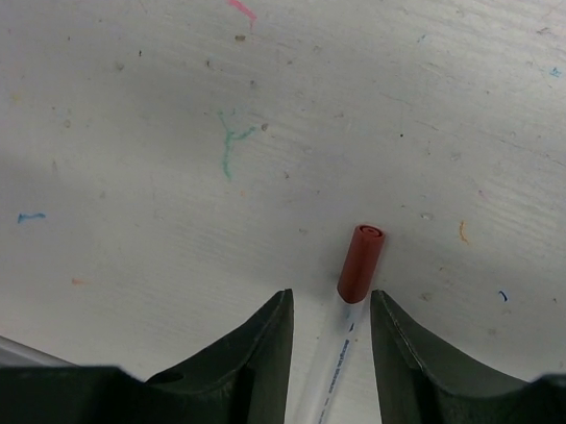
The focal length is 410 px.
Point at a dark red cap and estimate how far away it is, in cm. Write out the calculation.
Pixel: (366, 243)
Endpoints: (345, 260), (375, 269)
Size in pixels = √((375 - 345)² + (269 - 260)²) = 31 px
True size ≈ 1.3 cm
Distance = focal length · true size / size in pixels = 410 · 1.3 / 31 = 17.2 cm
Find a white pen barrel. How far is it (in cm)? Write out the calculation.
Pixel: (337, 339)
Endpoints: (311, 366), (340, 377)
Size in pixels = √((340 - 311)² + (377 - 366)²) = 31 px
True size ≈ 1.5 cm
Distance = focal length · true size / size in pixels = 410 · 1.5 / 31 = 19.8 cm
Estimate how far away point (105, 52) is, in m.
0.155
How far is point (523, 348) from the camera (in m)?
0.172
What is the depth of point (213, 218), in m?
0.173
